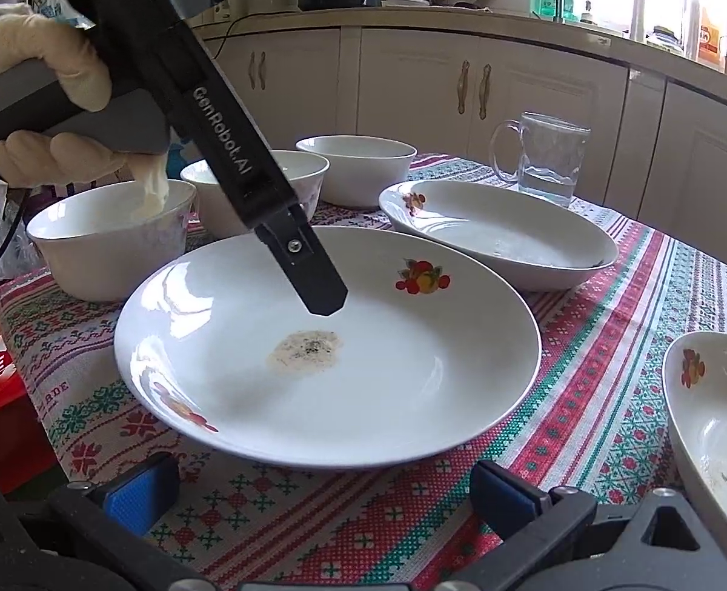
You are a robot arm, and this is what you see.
Is the spot at pixel <216, 137> at a shallower depth than the spot at pixel <300, 263>?
yes
Which of the spot at pixel <457, 497> and the spot at pixel <406, 573> is at the front, depth-wise?
the spot at pixel <406, 573>
Say the depth of the spot at pixel <31, 33>. (Unit: centimetres)
approx. 13.1 cm
How far into the scene is the spot at pixel <349, 424>, counting from the camera (centimetres)?
approx. 16.7 cm
